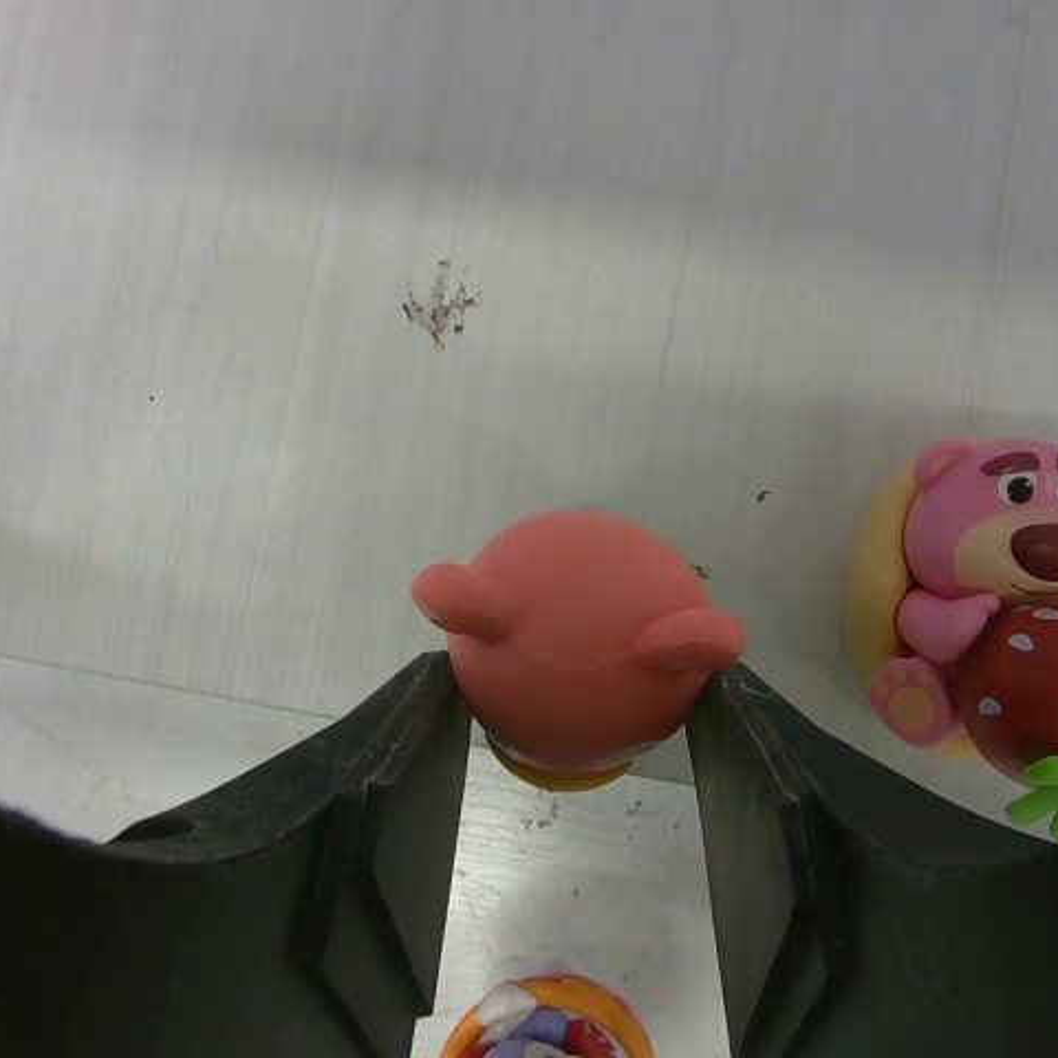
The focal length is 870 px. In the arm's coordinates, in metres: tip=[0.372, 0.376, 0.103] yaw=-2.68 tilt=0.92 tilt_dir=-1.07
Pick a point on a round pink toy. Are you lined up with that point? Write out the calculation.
Round pink toy: at (578, 629)
Where the gripper would land, going straight down: (566, 635)
Gap right in the picture ≈ 0.004 m
Gap up in the picture ≈ 0.003 m
Picture right, in the arm's axes = (cos(yaw), sin(yaw)) = (cos(-2.68), sin(-2.68)) = (-0.895, -0.445)
Picture up, in the arm's axes = (-sin(yaw), cos(yaw)) = (0.445, -0.895)
Move = gap right × picture right + gap up × picture up = 0.004 × (-0.895, -0.445) + 0.003 × (0.445, -0.895) = (-0.002, -0.004) m
New position = tip + move = (0.372, 0.376) + (-0.002, -0.004) = (0.370, 0.372) m
Distance to move = √((-0.002)² + (-0.004)²) = 0.004 m
Lined up (within 0.02 m)? 0.004 < 0.02, so yes
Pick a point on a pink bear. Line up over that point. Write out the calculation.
Pink bear: at (1019, 596)
Where the gripper would land, going straight down: (566, 635)
Gap right in the picture ≈ 0.074 m
Gap up in the picture ≈ 0.007 m
Picture right, in the arm's axes = (cos(yaw), sin(yaw)) = (cos(-2.68), sin(-2.68)) = (-0.895, -0.445)
Picture up, in the arm's axes = (-sin(yaw), cos(yaw)) = (0.445, -0.895)
Move = gap right × picture right + gap up × picture up = 0.074 × (-0.895, -0.445) + 0.007 × (0.445, -0.895) = (-0.063, -0.039) m
New position = tip + move = (0.372, 0.376) + (-0.063, -0.039) = (0.309, 0.337) m
Distance to move = √((-0.063)² + (-0.039)²) = 0.074 m
Lined up before the move (within 0.02 m)? 0.074 ≥ 0.02, so no
